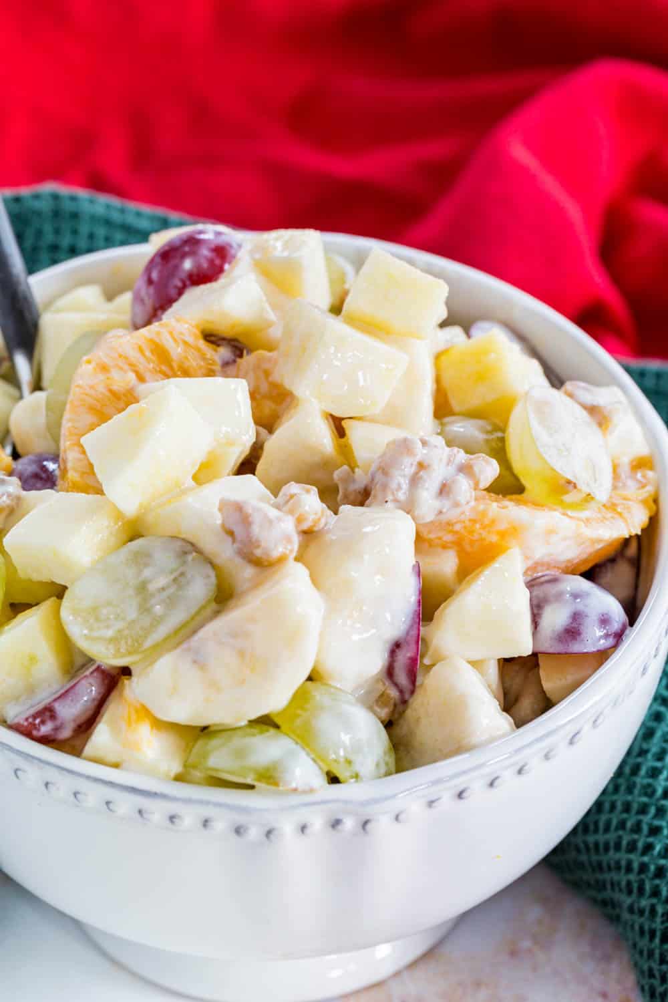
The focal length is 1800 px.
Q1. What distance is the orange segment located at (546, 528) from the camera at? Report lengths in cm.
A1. That's 29.1cm.

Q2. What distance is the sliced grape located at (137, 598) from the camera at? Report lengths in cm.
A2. That's 27.1cm.

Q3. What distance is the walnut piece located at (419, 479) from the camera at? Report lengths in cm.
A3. That's 28.4cm.

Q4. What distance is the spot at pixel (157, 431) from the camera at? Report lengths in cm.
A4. That's 27.9cm.

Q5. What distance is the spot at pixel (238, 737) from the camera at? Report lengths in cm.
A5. That's 26.0cm.

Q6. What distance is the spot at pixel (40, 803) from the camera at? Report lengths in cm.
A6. That's 26.3cm.

